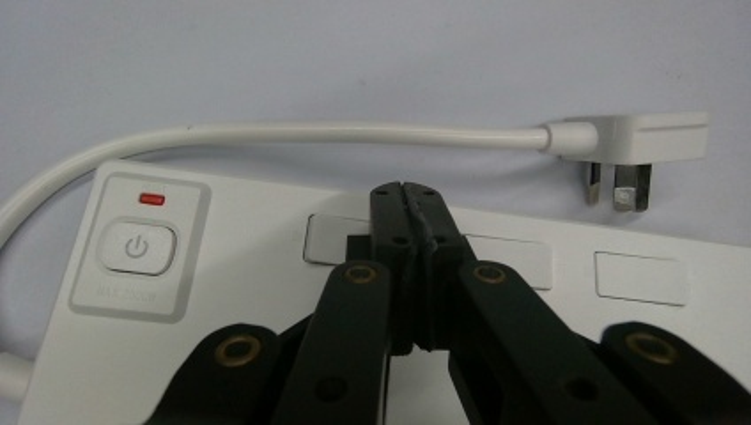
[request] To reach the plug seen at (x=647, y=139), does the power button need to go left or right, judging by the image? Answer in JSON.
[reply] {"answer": "right"}
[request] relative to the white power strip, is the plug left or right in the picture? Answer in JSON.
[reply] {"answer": "right"}
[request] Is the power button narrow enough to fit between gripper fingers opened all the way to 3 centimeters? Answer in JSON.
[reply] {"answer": true}
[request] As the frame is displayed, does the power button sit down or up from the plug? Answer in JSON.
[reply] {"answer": "down"}
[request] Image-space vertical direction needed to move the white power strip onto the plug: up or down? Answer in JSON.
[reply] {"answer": "up"}
